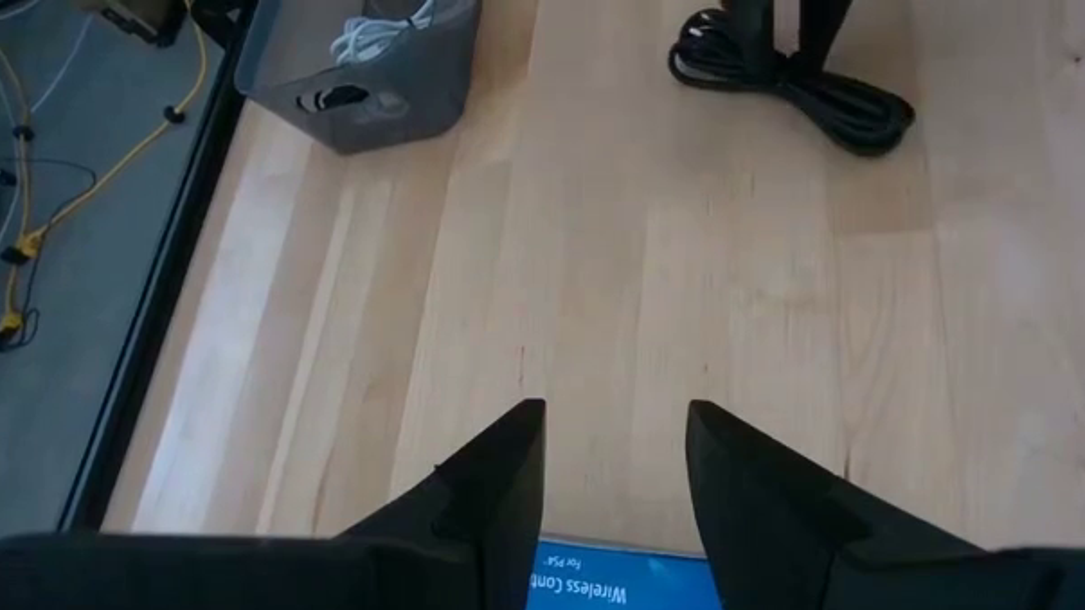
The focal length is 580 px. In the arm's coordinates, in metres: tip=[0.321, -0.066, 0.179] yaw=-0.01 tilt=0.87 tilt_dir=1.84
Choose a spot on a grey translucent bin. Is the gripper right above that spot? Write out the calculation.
Grey translucent bin: at (373, 105)
Spot straight below the gripper: (714, 547)
Offset right in the picture ≈ -0.190 m
Offset up in the picture ≈ 0.289 m
Picture right, in the arm's axes = (cos(yaw), sin(yaw)) = (cos(-0.01), sin(-0.01)) = (1.000, -0.010)
Picture up, in the arm's axes = (-sin(yaw), cos(yaw)) = (0.010, 1.000)
Move = offset right * picture right + offset up * picture up = -0.190 * (1.000, -0.010) + 0.289 * (0.010, 1.000) = (-0.187, 0.291) m
New position = tip + move = (0.321, -0.066) + (-0.187, 0.291) = (0.134, 0.225) m
Length of the move = sqrt((-0.187)^2 + 0.291^2) = 0.346 m
Lined up (within 0.02 m)? 0.346 >= 0.02, so no
